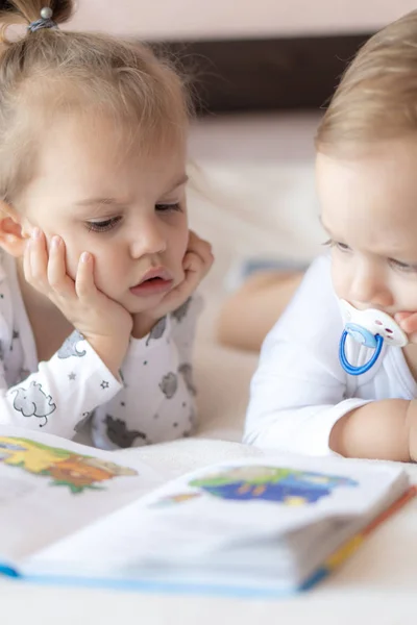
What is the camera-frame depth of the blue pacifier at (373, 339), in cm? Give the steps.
Opposite edges: (348, 303), (348, 374)
Physical span across the view ≈ 4.0 cm
Span in the image = 374 − 303 = 71 px
Focal length ≈ 1660 px
Distance from the camera = focal length × physical span ÷ span in the image = 1660 × 4.0 ÷ 71 = 93.5 cm
